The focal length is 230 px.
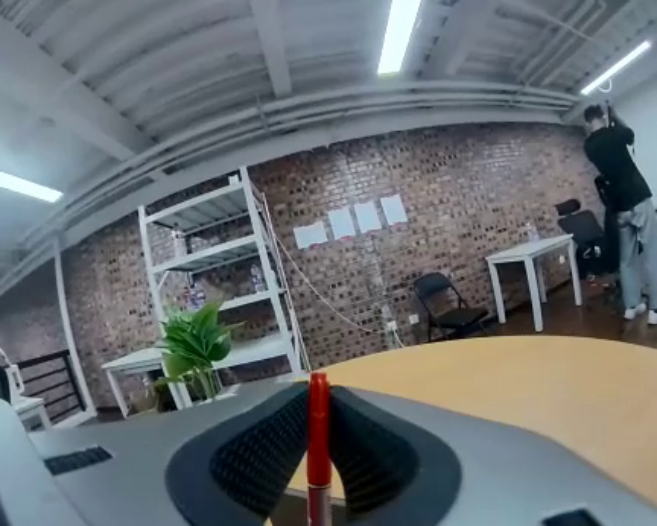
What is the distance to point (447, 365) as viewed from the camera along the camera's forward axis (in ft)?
1.464

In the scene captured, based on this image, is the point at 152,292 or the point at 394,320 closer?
the point at 152,292

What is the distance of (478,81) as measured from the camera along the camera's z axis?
189.9 centimetres

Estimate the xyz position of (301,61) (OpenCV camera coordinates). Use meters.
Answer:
(-0.213, -1.683, 1.568)

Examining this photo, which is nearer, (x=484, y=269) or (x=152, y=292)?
(x=152, y=292)

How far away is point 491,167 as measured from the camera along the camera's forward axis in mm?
2114

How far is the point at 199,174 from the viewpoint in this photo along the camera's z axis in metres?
2.041

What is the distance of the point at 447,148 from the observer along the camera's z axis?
6.969ft

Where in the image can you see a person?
[624, 215]

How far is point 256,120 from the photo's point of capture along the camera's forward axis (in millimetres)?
1727

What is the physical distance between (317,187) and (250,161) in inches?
27.65

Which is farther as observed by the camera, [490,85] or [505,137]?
[505,137]

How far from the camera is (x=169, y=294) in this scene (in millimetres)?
1986

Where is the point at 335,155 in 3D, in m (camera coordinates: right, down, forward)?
(0.067, -1.030, 2.100)

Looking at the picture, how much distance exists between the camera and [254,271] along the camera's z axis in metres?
1.589

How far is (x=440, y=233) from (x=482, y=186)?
76.6 cm

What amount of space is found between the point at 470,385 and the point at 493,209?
239.3 centimetres

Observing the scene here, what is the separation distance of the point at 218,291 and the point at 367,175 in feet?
5.804

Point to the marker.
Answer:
(320,472)
